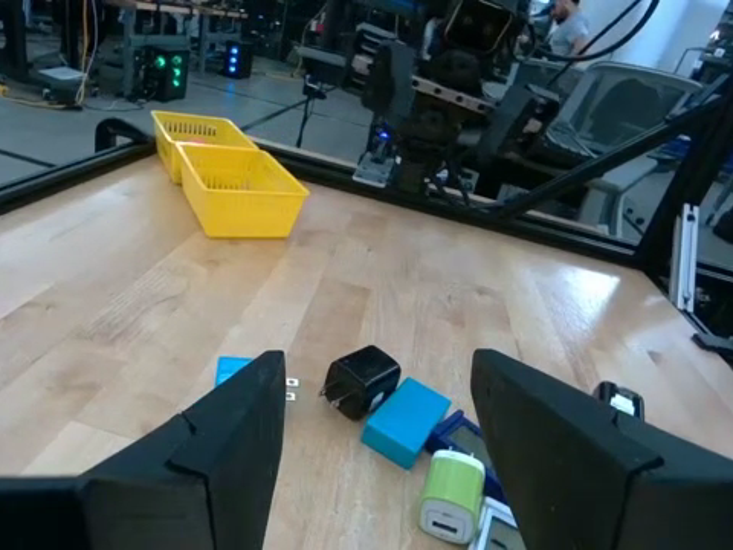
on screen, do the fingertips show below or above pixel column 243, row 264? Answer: below
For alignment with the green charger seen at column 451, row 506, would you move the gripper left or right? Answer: right
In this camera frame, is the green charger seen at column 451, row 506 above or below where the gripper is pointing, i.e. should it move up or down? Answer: down
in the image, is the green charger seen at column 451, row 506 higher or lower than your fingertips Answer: lower
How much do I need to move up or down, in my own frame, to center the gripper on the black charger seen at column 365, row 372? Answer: down: 10.7 centimetres
